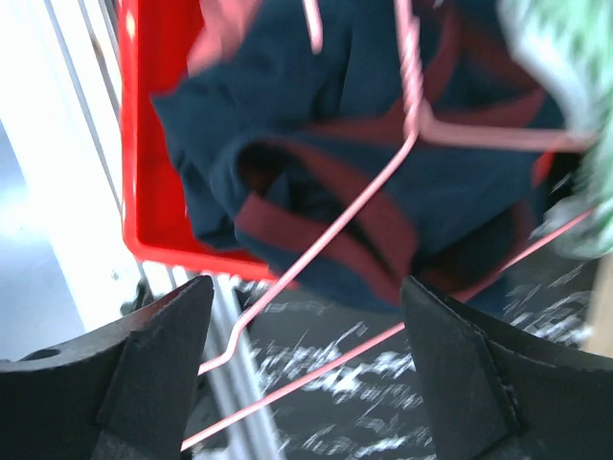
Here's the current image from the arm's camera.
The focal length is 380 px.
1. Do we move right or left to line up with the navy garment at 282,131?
Left.
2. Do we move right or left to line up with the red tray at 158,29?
Left.
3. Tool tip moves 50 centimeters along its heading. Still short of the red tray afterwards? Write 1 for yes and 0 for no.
0
